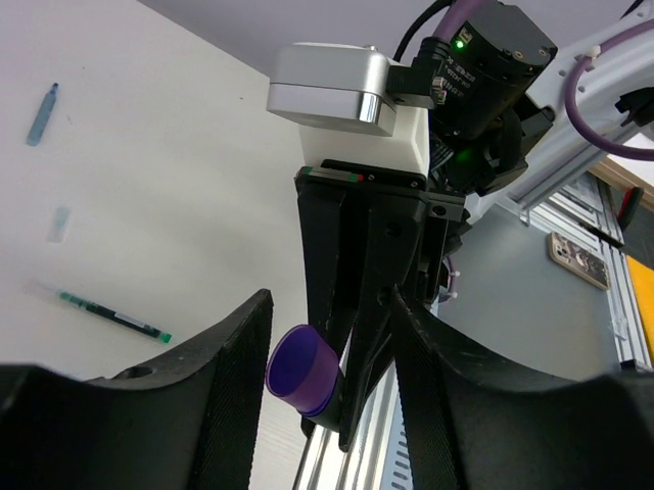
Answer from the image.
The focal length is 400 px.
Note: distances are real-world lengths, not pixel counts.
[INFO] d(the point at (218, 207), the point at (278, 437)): 287 mm
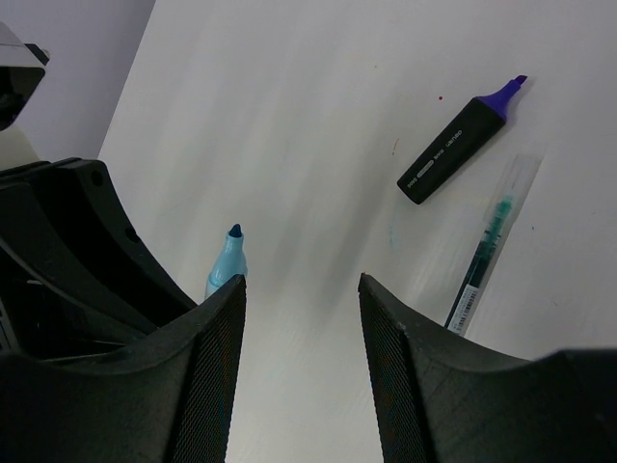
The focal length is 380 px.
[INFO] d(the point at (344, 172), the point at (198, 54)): 307 mm
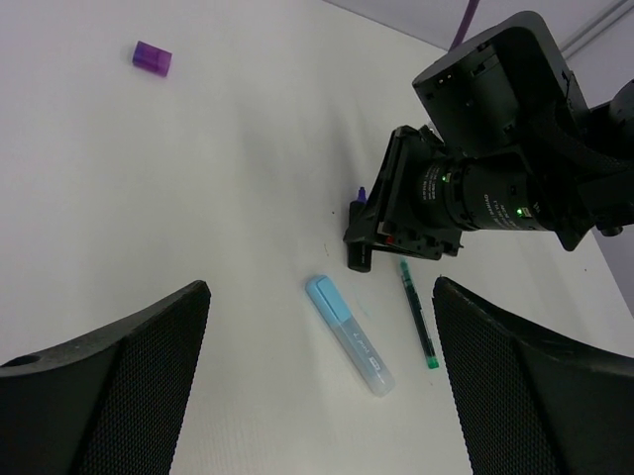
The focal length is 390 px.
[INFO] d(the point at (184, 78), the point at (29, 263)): 224 mm
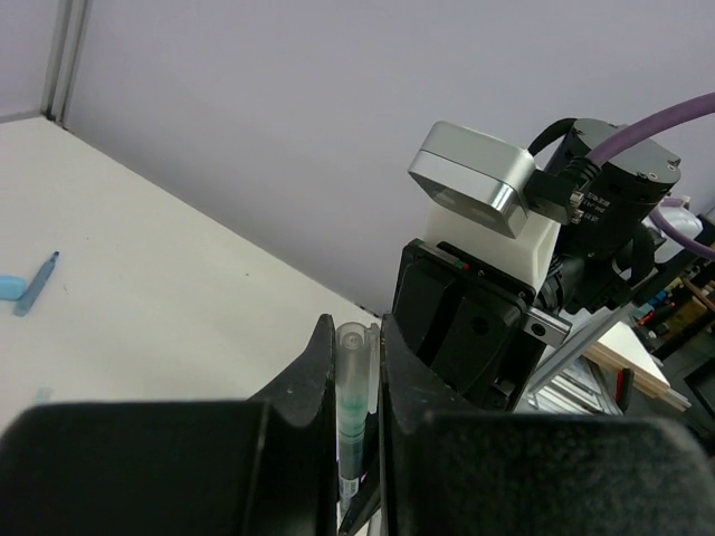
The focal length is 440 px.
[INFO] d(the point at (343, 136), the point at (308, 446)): 702 mm
